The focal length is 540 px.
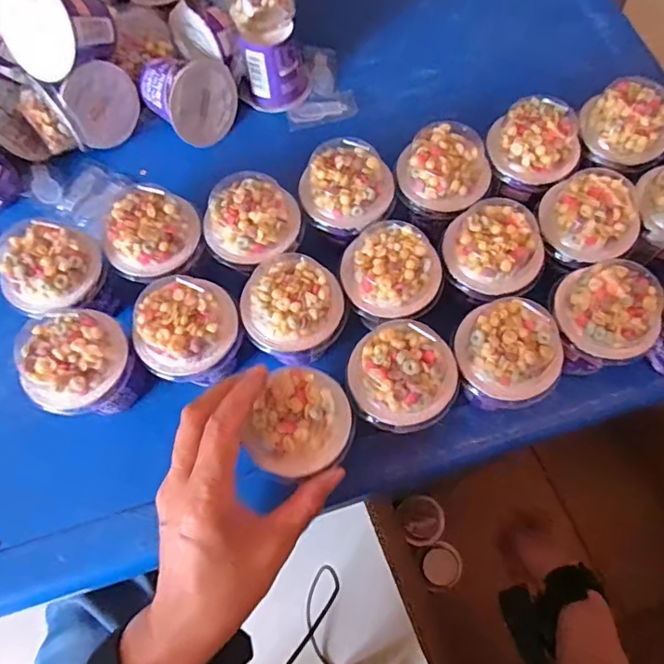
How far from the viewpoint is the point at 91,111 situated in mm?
493

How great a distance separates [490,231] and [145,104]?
0.339 metres

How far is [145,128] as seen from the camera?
0.525 meters

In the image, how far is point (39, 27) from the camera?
1.437 ft

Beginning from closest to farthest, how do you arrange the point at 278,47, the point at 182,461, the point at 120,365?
the point at 182,461 → the point at 120,365 → the point at 278,47

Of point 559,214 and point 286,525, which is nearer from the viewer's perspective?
point 286,525

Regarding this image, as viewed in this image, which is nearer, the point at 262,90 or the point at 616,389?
the point at 616,389

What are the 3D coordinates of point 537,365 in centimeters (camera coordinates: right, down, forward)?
(12.8, 2.1, 33.1)

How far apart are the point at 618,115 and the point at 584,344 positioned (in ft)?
0.609

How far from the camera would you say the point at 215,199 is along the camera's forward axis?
1.293ft

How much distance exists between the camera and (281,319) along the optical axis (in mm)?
353

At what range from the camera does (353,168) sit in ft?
1.311

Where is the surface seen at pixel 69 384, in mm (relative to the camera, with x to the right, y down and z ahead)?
(-165, 34, 353)

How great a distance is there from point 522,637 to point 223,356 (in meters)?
0.379

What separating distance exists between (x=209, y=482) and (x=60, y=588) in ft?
0.612

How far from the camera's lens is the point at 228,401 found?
0.303 m

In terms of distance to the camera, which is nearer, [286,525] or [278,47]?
[286,525]

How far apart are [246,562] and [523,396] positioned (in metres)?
0.191

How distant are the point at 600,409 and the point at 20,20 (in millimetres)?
530

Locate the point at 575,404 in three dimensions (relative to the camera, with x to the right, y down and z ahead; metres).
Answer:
(0.181, 0.055, 0.394)

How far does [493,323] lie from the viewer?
1.111 ft

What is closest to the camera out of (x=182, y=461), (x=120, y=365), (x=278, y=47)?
(x=182, y=461)

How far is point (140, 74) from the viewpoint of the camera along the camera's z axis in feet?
1.653
